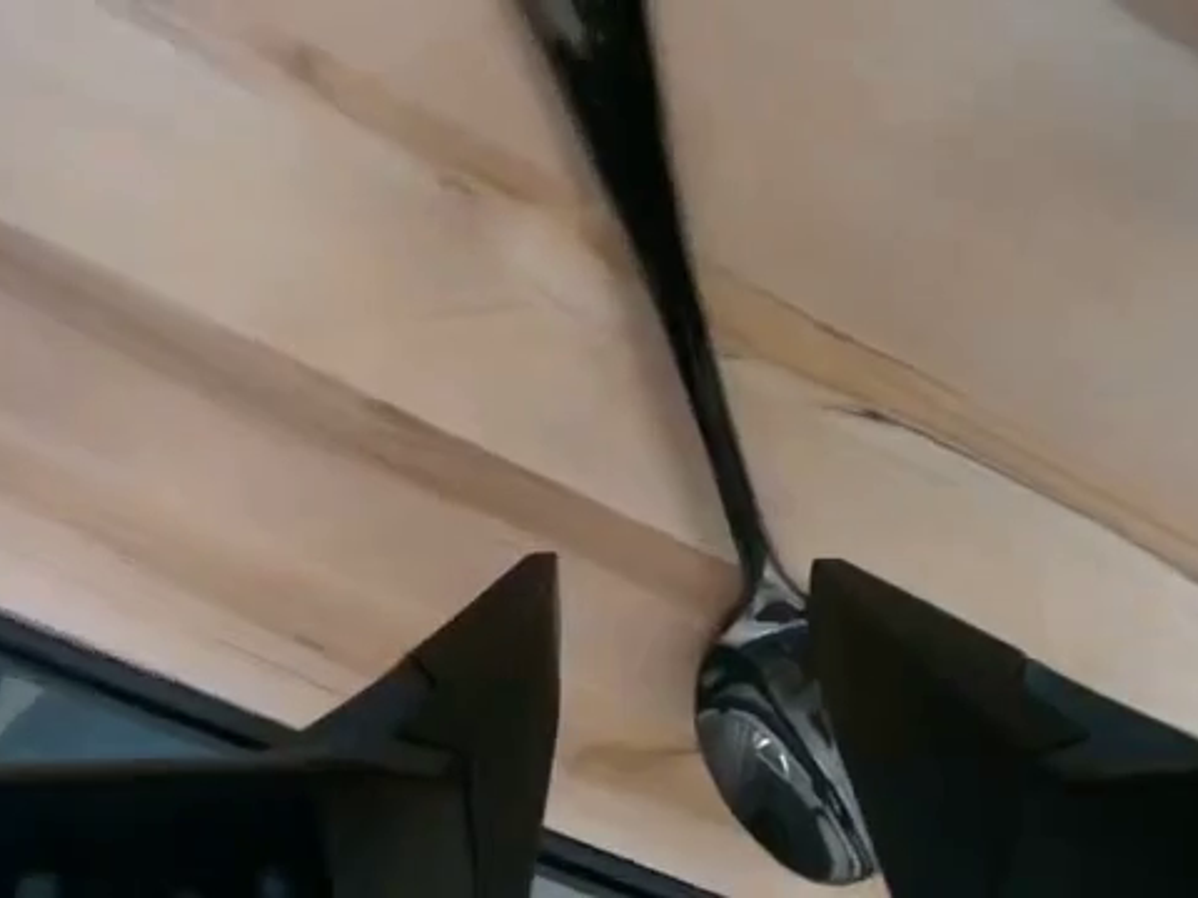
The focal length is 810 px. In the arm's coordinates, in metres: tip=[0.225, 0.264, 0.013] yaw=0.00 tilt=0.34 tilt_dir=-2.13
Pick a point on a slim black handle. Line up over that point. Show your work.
Slim black handle: pixel (595, 41)
Going straight down, the gripper lands at: (722, 490)
Gap right in the picture: about -0.019 m
Gap up in the picture: about 0.063 m
Picture right, in the arm's axes = (cos(yaw), sin(yaw)) = (cos(0.00), sin(0.00)) = (1.000, 0.000)
Picture up, in the arm's axes = (-sin(yaw), cos(yaw)) = (0.000, 1.000)
Move = gap right * picture right + gap up * picture up = -0.019 * (1.000, 0.000) + 0.063 * (0.000, 1.000) = (-0.019, 0.063) m
New position = tip + move = (0.225, 0.264) + (-0.019, 0.063) = (0.206, 0.327) m
Length of the move = sqrt((-0.019)^2 + 0.063^2) = 0.066 m
Lined up already (within 0.02 m)? 0.066 >= 0.02, so no
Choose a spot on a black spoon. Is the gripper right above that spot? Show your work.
Black spoon: pixel (772, 757)
Going straight down, the gripper lands at: (722, 490)
Gap right in the picture: about 0.014 m
Gap up in the picture: about -0.048 m
Picture right, in the arm's axes = (cos(yaw), sin(yaw)) = (cos(0.00), sin(0.00)) = (1.000, 0.000)
Picture up, in the arm's axes = (-sin(yaw), cos(yaw)) = (0.000, 1.000)
Move = gap right * picture right + gap up * picture up = 0.014 * (1.000, 0.000) + (-0.048) * (0.000, 1.000) = (0.014, -0.048) m
New position = tip + move = (0.225, 0.264) + (0.014, -0.048) = (0.239, 0.216) m
Length of the move = sqrt(0.014^2 + (-0.048)^2) = 0.050 m
Lined up (within 0.02 m)? 0.050 >= 0.02, so no
